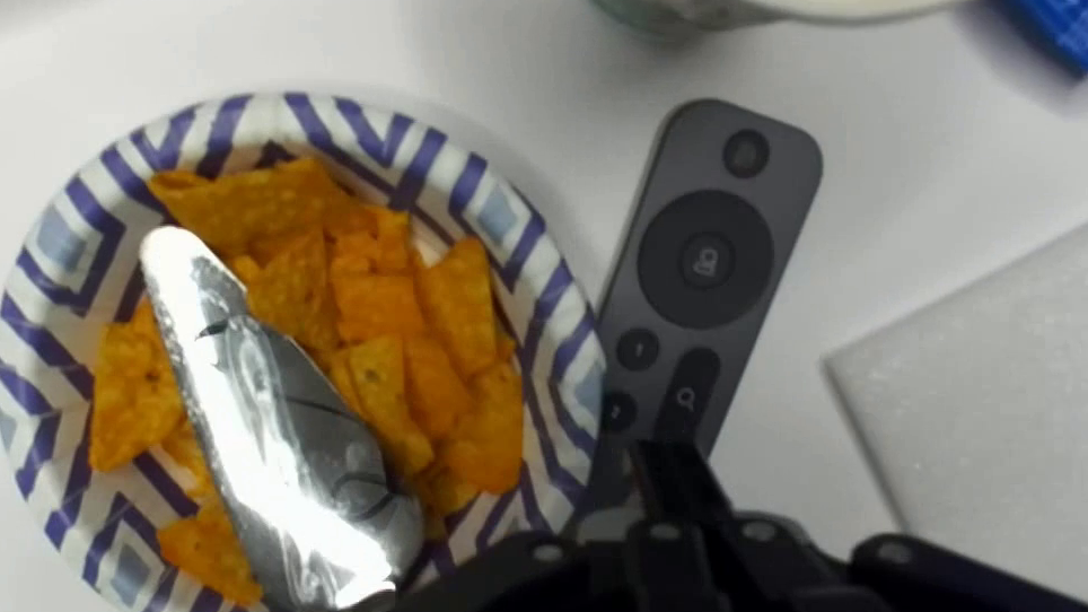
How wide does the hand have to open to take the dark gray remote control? 46 millimetres
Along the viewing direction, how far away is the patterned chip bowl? 199 millimetres
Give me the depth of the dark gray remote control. 230 millimetres
